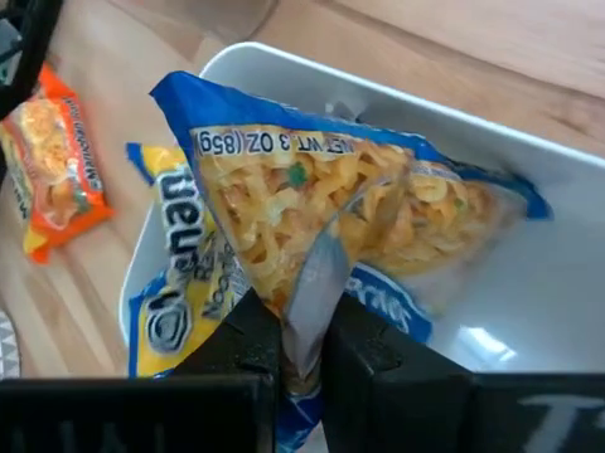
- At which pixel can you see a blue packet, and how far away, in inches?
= x=340, y=203, 3.6 in
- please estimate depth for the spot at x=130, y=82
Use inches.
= 12.1
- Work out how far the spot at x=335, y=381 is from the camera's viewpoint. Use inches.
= 3.1
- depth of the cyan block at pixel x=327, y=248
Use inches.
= Not found.
